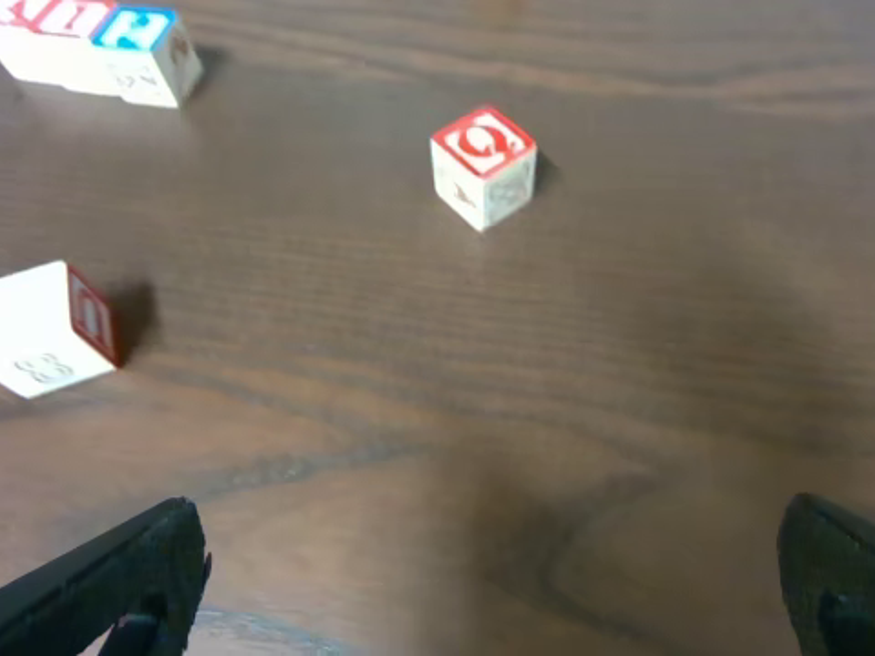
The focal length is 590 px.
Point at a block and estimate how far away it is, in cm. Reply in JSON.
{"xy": [37, 316], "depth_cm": 18.7}
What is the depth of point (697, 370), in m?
0.210
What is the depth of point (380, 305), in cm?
22.4
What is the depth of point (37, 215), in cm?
24.6
